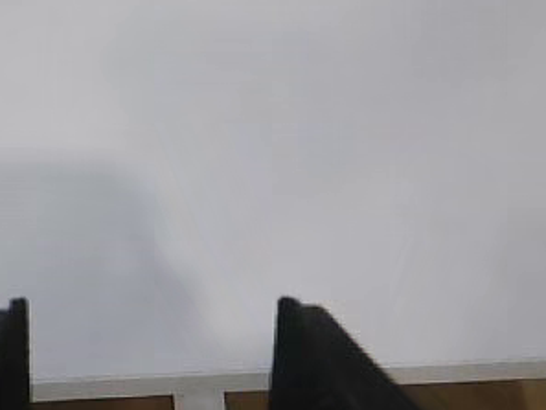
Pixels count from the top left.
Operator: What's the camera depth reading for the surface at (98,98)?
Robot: Approximately 39.2 cm.
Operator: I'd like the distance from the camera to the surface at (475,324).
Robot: Approximately 36.5 cm.
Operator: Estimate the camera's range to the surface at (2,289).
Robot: Approximately 33.5 cm.
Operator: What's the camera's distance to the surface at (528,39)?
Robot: Approximately 45.9 cm.
